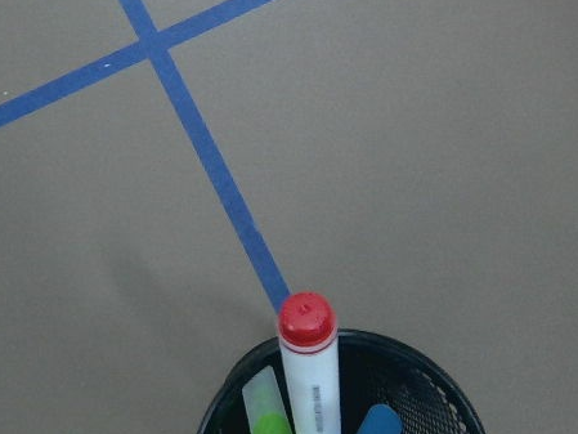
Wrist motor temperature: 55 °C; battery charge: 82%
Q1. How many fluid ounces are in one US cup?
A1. 8 fluid ounces

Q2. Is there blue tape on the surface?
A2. Yes, there is.

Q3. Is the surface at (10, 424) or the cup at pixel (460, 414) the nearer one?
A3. The cup at pixel (460, 414) is in front.

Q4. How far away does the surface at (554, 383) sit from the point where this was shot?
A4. It's 11 inches away.

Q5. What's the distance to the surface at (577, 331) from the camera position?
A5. It's about 11 inches away.

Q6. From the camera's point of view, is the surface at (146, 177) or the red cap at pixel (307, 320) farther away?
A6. That's the surface at (146, 177).

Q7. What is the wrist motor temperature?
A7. 55 °C

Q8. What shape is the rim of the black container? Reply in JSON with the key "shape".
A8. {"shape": "round"}

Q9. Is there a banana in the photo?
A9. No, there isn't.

